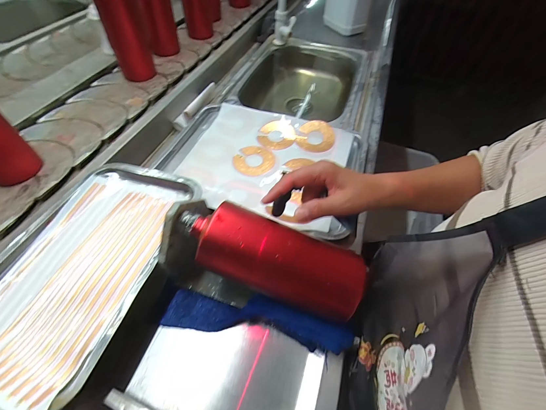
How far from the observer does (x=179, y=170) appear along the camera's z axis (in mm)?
488

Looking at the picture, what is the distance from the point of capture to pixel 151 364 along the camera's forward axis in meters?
0.311

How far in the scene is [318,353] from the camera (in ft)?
1.019

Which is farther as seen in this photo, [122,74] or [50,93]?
[122,74]

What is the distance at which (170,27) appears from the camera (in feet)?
2.356

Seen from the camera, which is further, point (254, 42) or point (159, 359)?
point (254, 42)

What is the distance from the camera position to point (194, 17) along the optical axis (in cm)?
87.7

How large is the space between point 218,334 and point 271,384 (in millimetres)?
86

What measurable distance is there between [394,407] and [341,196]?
0.213 metres

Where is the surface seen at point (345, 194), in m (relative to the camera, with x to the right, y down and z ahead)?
(0.080, -0.011, 0.281)

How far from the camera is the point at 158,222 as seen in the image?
37.4cm

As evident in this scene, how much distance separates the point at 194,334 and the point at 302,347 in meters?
0.138

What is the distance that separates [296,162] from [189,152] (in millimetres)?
218

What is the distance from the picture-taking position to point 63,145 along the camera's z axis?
500 mm

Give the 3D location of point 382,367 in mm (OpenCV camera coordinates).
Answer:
(122, 182, 284)

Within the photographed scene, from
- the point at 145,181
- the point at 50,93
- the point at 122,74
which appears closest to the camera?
the point at 145,181

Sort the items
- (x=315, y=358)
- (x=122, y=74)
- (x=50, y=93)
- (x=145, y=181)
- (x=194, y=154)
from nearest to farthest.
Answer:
(x=315, y=358) < (x=145, y=181) < (x=194, y=154) < (x=50, y=93) < (x=122, y=74)

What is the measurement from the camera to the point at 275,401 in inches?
11.46

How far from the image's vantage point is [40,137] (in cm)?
51.2

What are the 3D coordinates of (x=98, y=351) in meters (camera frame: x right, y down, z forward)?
(-0.179, 0.150, 0.262)

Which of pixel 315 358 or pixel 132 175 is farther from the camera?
pixel 132 175

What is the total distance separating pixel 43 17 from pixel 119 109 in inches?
36.83

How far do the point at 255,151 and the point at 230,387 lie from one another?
403mm
